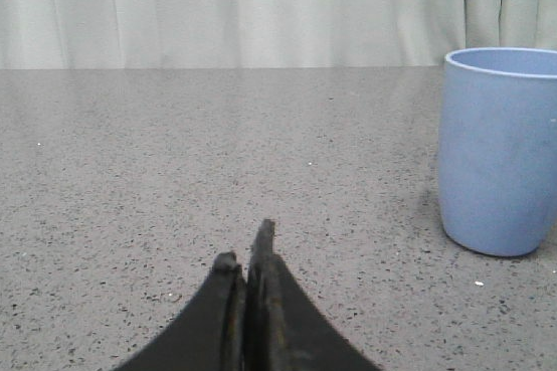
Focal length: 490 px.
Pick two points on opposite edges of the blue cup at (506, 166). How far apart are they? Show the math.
Real size ≈ 12.1 cm
Edge pixels: (506, 47), (506, 256)
Size in the image = 256 − 47 = 209 px
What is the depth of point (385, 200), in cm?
34.8
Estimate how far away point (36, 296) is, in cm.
25.5
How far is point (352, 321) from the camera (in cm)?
23.2
